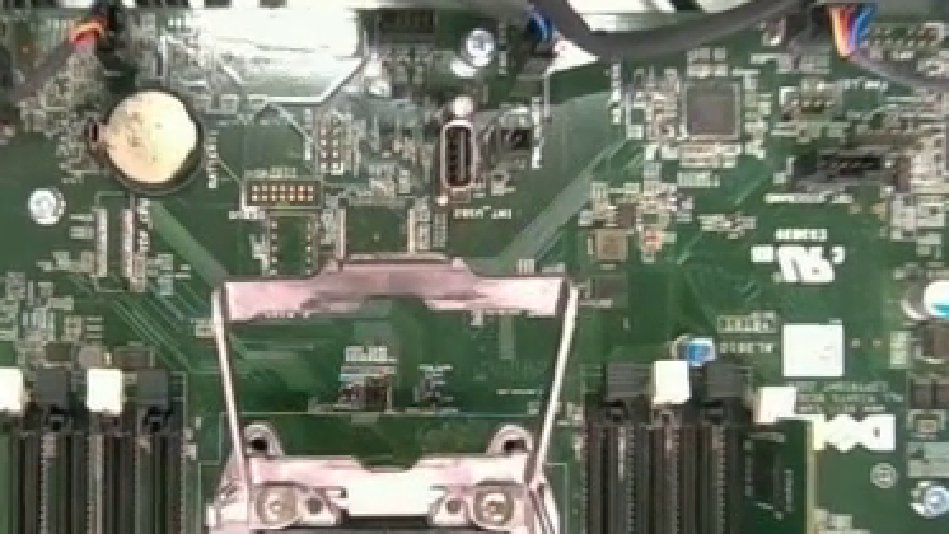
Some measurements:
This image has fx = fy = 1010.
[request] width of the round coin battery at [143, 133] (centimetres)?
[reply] 2.2
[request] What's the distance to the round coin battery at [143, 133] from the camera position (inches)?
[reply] 8.5
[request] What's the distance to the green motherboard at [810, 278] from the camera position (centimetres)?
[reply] 22.3
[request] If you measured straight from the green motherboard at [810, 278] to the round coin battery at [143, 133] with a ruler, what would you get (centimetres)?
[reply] 15.0
